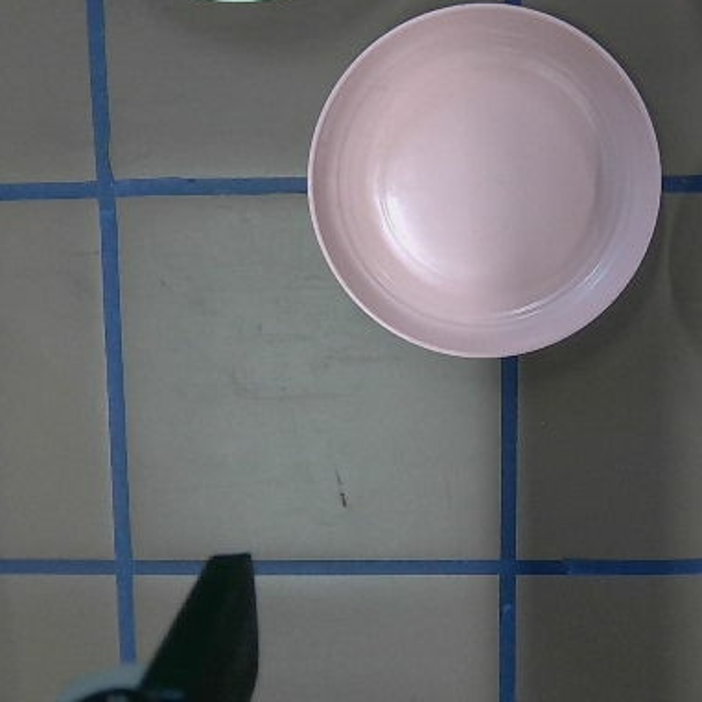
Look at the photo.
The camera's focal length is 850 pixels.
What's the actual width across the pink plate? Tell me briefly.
Just about 8.0 inches.
